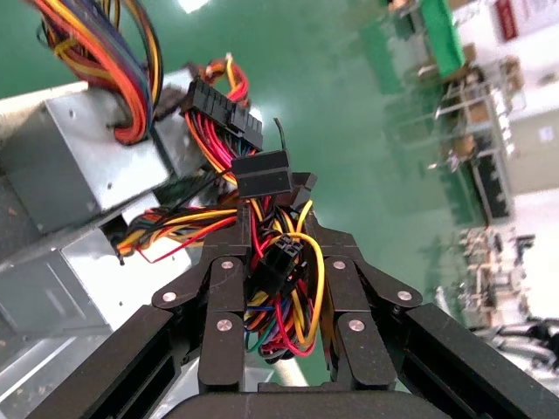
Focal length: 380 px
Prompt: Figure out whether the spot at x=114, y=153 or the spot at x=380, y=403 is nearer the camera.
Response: the spot at x=380, y=403

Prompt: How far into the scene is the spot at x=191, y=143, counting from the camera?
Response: 278 mm

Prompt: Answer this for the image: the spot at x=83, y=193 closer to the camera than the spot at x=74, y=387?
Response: no

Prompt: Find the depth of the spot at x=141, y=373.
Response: 84 mm

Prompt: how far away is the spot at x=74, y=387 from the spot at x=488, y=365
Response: 85 mm

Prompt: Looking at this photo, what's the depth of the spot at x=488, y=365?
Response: 84 mm

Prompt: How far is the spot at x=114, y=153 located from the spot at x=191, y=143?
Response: 55 mm

